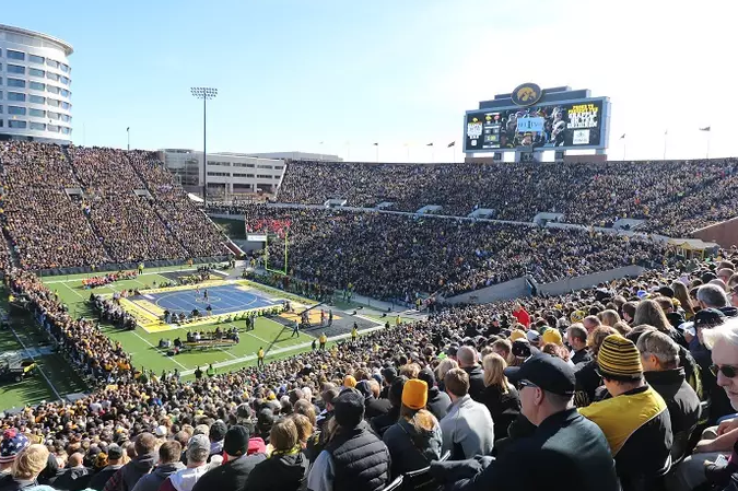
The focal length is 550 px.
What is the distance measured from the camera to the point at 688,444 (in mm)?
4534

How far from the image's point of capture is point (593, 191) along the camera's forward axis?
49.9m

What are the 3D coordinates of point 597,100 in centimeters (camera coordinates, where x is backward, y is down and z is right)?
(-5040, -1383, 2179)

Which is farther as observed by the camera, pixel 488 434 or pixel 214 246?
pixel 214 246

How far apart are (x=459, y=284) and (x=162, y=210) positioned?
120 ft

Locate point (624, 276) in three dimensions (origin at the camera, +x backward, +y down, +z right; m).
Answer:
(-31.44, 1.82, 15.21)

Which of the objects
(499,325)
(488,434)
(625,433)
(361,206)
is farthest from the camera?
(361,206)

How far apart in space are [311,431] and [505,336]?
6440 millimetres

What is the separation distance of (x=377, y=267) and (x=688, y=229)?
23585 mm

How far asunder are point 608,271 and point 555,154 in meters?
28.7

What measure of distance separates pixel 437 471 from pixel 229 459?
2.21 metres

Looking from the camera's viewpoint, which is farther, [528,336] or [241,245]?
[241,245]

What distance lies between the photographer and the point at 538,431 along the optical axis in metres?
3.22

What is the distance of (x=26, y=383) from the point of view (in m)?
25.0

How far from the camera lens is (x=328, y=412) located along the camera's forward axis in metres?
6.71

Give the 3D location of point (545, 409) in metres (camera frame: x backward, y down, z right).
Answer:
(-3.29, 1.00, 1.08)

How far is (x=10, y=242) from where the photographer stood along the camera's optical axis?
156ft

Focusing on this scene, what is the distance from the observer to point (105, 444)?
10888 millimetres

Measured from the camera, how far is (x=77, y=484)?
743cm

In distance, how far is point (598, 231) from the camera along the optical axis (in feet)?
141

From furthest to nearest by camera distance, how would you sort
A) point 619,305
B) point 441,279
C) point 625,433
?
point 441,279
point 619,305
point 625,433

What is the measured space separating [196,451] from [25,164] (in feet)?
210

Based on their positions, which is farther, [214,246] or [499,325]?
[214,246]
